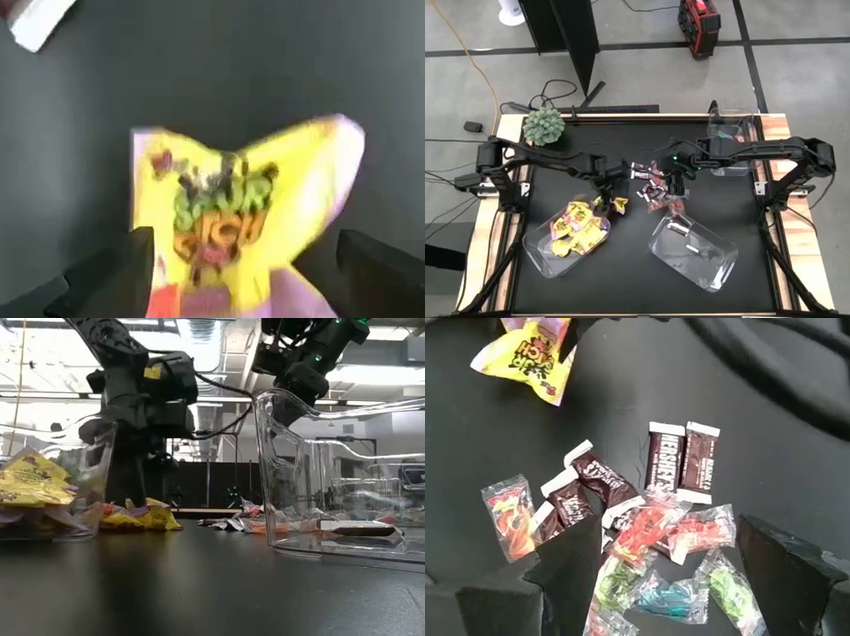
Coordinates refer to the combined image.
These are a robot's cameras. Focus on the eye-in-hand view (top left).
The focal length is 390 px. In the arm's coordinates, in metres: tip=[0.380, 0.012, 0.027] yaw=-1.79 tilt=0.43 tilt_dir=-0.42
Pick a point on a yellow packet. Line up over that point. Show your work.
Yellow packet: pixel (233, 236)
Where the gripper would land: (249, 247)
Offset right in the image ≈ -0.006 m
Offset up in the image ≈ 0.004 m
Image right, in the arm's axes = (cos(yaw), sin(yaw)) = (cos(-1.79), sin(-1.79)) = (-0.217, -0.976)
Image up, in the arm's axes = (-sin(yaw), cos(yaw)) = (0.976, -0.217)
Move = offset right · image right + offset up · image up = -0.006 · (-0.217, -0.976) + 0.004 · (0.976, -0.217) = (0.005, 0.005) m
Target = tip + move = (0.380, 0.012) + (0.005, 0.005) = (0.385, 0.017) m
Length of the move = √(0.005² + 0.005²) = 0.007 m
Lined up to begin with (within 0.02 m)? 0.007 < 0.02, so yes
